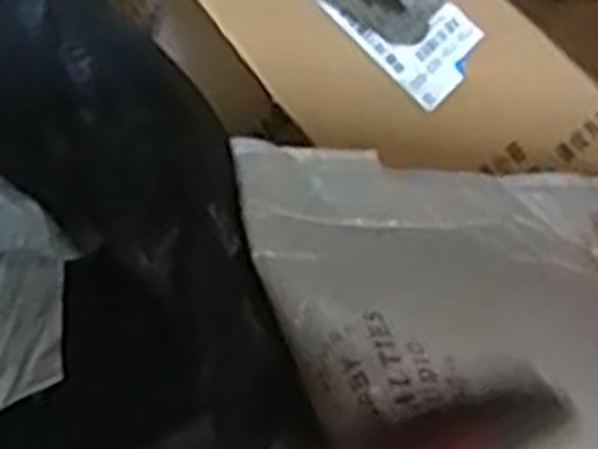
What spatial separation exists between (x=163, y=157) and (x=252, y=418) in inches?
5.48

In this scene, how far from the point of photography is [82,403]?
55.3 cm

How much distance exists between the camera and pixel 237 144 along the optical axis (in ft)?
1.994

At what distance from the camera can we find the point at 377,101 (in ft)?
2.204

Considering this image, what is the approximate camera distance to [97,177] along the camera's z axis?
0.592m

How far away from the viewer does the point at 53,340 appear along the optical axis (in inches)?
23.19

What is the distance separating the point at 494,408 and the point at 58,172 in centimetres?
29.1

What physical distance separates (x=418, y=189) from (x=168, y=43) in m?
0.170

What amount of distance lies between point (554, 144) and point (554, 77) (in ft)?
0.160

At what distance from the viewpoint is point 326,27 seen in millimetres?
676

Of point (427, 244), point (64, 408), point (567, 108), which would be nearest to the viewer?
point (64, 408)

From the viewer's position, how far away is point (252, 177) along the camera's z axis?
0.603 metres

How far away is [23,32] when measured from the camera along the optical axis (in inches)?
24.22

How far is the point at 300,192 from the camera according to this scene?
614mm

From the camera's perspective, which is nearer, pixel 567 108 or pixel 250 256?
pixel 250 256

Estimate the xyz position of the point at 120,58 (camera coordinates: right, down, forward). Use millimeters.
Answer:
(-93, -87, 584)

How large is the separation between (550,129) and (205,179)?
0.790 ft

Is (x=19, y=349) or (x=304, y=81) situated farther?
(x=304, y=81)

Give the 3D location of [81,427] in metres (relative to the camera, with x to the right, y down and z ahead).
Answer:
(-0.106, 0.099, 0.547)

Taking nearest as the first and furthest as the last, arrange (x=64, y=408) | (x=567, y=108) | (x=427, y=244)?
(x=64, y=408)
(x=427, y=244)
(x=567, y=108)

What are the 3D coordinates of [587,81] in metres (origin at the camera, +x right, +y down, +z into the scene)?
(0.180, -0.090, 0.735)

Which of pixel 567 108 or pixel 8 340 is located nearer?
pixel 8 340

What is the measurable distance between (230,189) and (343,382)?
0.398 feet
